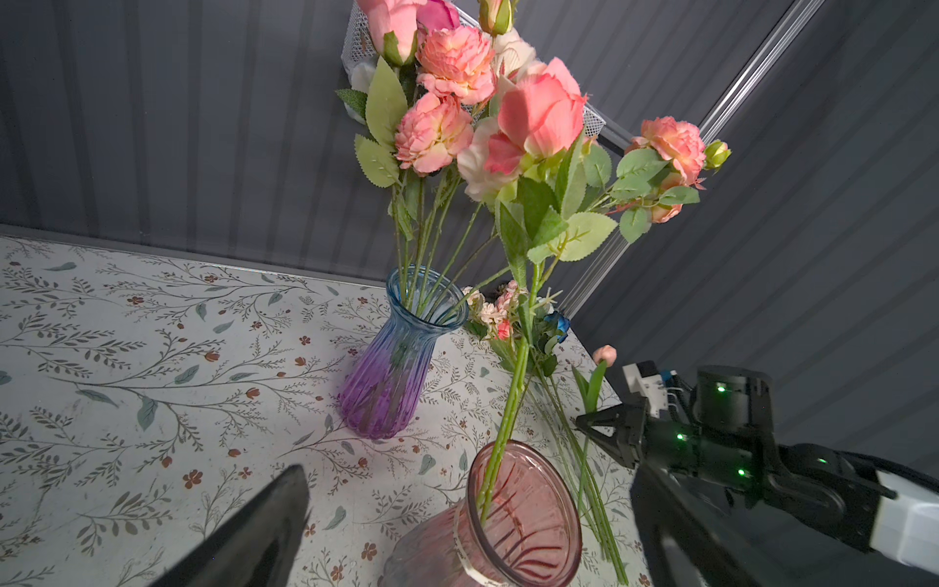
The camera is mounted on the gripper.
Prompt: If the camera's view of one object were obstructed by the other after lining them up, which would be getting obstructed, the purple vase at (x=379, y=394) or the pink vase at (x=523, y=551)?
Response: the purple vase

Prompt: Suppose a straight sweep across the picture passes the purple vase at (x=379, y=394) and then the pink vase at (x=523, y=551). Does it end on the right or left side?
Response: right

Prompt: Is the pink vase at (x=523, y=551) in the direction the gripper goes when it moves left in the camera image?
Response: no

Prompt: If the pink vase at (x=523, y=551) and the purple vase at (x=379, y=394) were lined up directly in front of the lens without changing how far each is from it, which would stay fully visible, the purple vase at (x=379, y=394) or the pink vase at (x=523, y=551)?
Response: the pink vase

